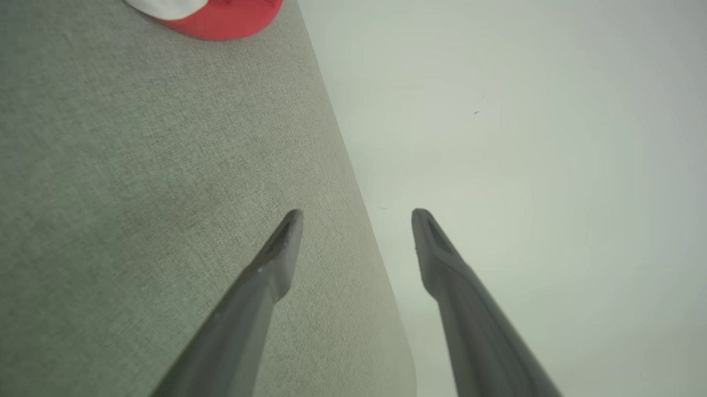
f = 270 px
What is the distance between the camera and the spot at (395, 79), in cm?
Approximately 54.4 cm

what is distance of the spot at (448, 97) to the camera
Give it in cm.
Approximately 54.8 cm

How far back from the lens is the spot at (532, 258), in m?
Approximately 0.696 m

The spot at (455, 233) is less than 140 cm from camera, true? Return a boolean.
True

